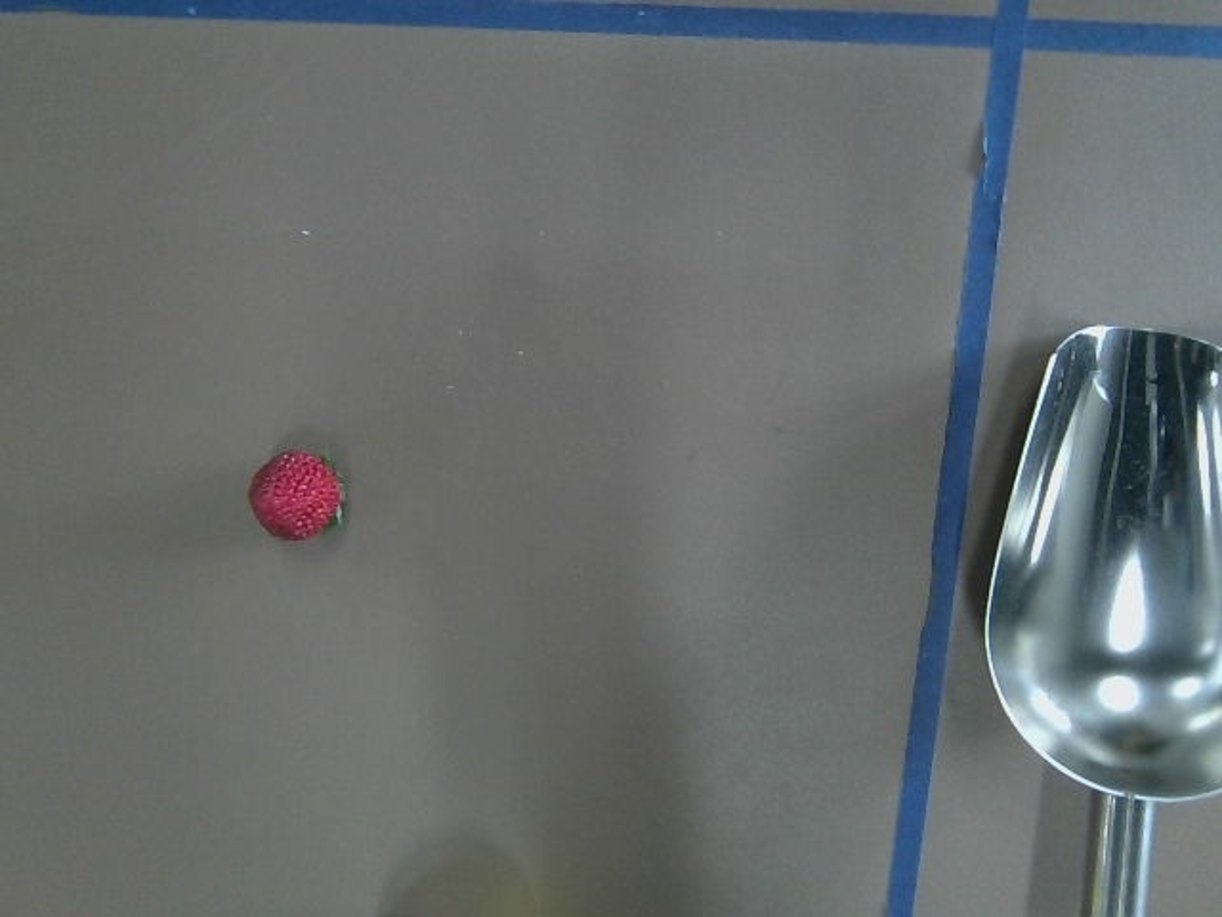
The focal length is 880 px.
- How wide is the strawberry, so I know how far to open the claw?
[1] 68 mm [2] 31 mm [3] 21 mm [4] 46 mm
- [2] 31 mm
- Distance, the metal scoop at (1127, 574) to the strawberry at (296, 497)?
[1] 2942 mm [2] 1346 mm [3] 616 mm [4] 282 mm
- [4] 282 mm
